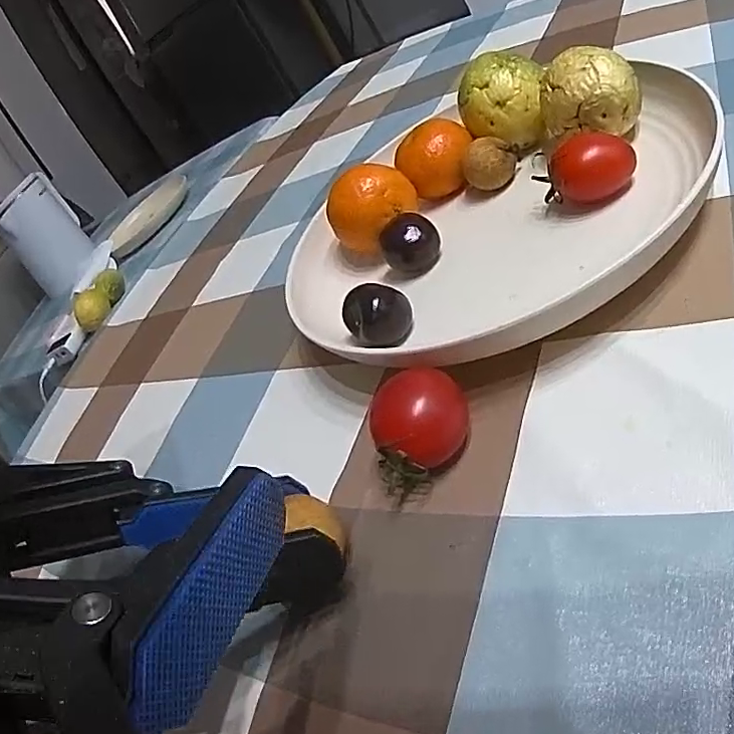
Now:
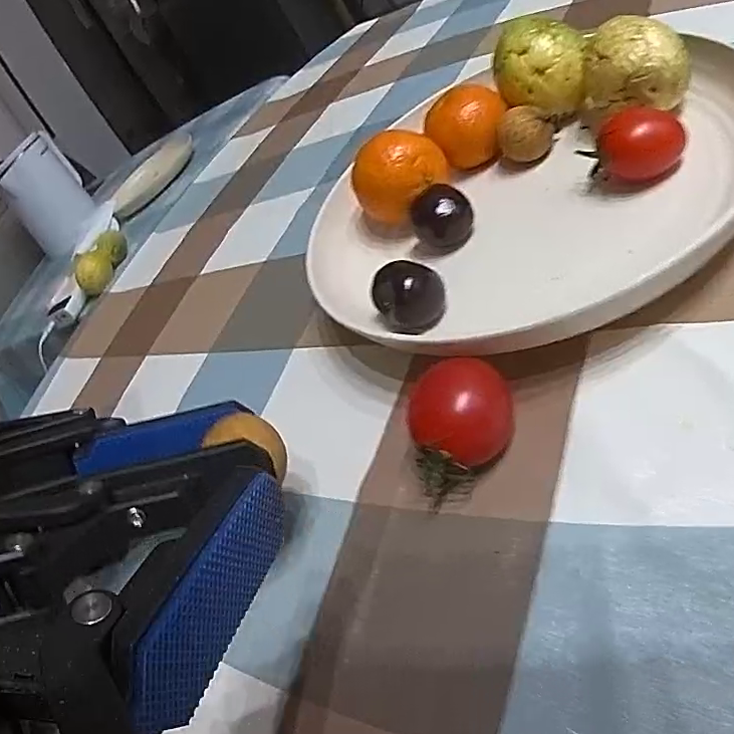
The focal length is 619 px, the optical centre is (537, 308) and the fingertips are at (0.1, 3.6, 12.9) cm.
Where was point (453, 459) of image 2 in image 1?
[410, 459]
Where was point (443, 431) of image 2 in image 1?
[401, 433]
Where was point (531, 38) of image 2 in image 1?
[492, 73]
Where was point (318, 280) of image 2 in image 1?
[296, 306]
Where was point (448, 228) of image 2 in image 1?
[415, 253]
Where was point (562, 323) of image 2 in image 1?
[511, 331]
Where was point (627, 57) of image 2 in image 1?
[578, 86]
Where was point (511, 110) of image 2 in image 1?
[474, 142]
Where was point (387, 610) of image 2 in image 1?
[357, 606]
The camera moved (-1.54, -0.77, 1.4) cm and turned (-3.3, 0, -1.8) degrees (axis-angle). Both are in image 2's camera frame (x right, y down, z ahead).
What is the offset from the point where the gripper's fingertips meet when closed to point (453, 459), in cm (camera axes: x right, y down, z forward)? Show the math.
Same point in image 1: (410, 459)
Lens distortion: small
Corrected for the turn = (410, 459) rotated by (3.3, 0, 1.8) degrees = (407, 418)
Parallax in x = 407 - 453 = -46 px
Pixels from centre = 407 - 537 = -130 px
Depth = (focal length * move right - pixels from centre * move ahead) / parallax = (619 * (-1.54) - (-130) * 1.4) / (-46) = (-953.26 - (-182)) / (-46) = -771.26 / (-46) = 16.8 cm
Right of the camera ≈ -2.4 cm
Down from the camera ≈ 4.2 cm
From the fingertips = (right, down, depth) - fingertips = (-2.4, 4.2, 16.8) - (0.1, 3.6, 12.9) = (-2.5, 0.6, 3.9) cm
Would closing now pinch that exact spot? no
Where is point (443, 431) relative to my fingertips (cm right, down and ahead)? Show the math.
Same point in image 1: (401, 433)
Lens distortion: small
Corrected for the turn = (401, 433) rotated by (3.3, 0, 1.8) degrees = (399, 392)
Parallax in x = 399 - 443 = -44 px
Pixels from centre = 399 - 537 = -138 px
Depth = (focal length * move right - pixels from centre * move ahead) / parallax = (619 * (-1.54) - (-138) * 1.4) / (-44) = (-953.26 - (-193.2)) / (-44) = -760.06 / (-44) = 17.3 cm
Right of the camera = (x - centre x) * depth / focal length = (443 - 537) * 17.3 / 619 = -2.6 cm
Down from the camera = (y - centre y) * depth / focal length = (431 - 308) * 17.3 / 619 = 3.4 cm
From the fingertips = (right, down, depth) - fingertips = (-2.6, 3.4, 17.3) - (0.1, 3.6, 12.9) = (-2.7, -0.2, 4.4) cm
Would closing now pinch that exact spot? no
